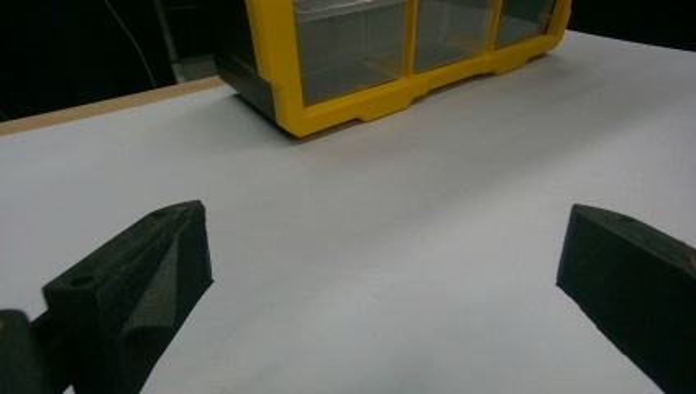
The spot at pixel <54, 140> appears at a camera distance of thirty-one centimetres.
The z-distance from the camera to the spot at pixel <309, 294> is eighteen centimetres.
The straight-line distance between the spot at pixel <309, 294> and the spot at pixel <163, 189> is fourteen centimetres.
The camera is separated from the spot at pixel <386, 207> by twenty-three centimetres.
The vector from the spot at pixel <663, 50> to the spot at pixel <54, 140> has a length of seventy centimetres.
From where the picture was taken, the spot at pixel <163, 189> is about twenty-five centimetres away.
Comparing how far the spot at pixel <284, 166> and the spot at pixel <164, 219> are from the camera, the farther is the spot at pixel <284, 166>.
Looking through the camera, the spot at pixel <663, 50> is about forty-six centimetres away.
